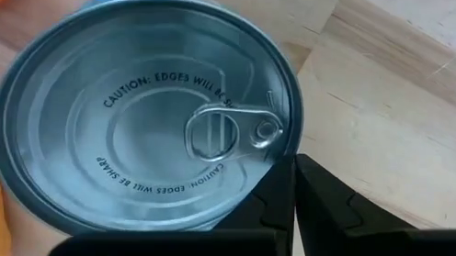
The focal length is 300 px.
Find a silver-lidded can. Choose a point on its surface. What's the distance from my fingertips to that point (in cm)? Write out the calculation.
Where the fingertips would meet: pixel (298, 170), depth ≈ 10.9 cm
Silver-lidded can: pixel (146, 111), depth ≈ 12.1 cm
Ahead = object depth − fingertip depth = 12.1 − 10.9 = 1.2 cm
Right of the fingertips ≈ -6.0 cm
Down from the fingertips ≈ -2.2 cm
Total distance = √(ahead² + right² + down²) = √(1.2² + (-6.0)² + (-2.2)²) = 6.5 cm
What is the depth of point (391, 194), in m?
0.145
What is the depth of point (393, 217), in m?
0.063
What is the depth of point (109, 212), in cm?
12.1
